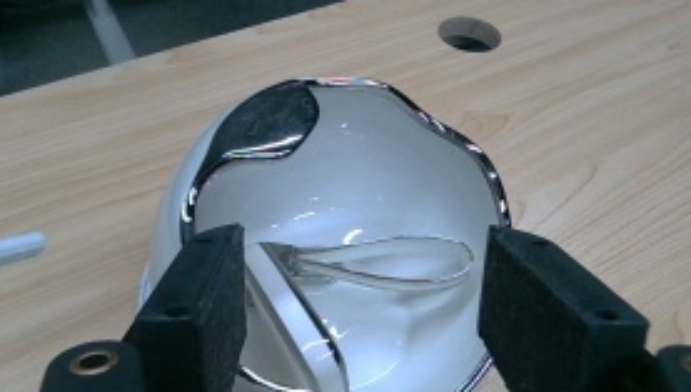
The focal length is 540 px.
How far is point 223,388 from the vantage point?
0.272ft

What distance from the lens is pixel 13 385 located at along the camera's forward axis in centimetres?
22.4

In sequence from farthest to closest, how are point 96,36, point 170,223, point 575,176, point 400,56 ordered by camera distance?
point 96,36
point 400,56
point 575,176
point 170,223

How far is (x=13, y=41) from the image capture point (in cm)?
152.3

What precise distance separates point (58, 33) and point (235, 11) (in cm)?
52.9

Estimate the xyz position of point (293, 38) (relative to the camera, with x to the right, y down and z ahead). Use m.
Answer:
(-0.040, -0.118, 0.417)

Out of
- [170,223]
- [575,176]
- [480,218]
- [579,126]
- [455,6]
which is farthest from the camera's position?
[455,6]

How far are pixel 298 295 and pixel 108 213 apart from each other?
0.152 m

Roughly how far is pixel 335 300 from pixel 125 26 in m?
1.637

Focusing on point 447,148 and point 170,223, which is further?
point 447,148

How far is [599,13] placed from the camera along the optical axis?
0.475 meters

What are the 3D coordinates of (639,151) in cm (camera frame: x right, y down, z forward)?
(18.9, -2.8, 36.4)

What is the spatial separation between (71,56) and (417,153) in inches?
61.07

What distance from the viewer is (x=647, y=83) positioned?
41.3cm

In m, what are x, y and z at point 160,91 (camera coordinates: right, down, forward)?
(-0.125, -0.070, 0.365)

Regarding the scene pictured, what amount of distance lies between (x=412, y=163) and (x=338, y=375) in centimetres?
9.5

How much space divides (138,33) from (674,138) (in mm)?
1551

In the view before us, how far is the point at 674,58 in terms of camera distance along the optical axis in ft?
1.442

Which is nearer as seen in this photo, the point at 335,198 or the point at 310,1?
the point at 335,198

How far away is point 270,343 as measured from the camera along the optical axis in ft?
0.613

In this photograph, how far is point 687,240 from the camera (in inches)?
12.40

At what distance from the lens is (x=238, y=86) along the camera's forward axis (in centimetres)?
37.4

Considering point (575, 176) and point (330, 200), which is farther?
point (575, 176)
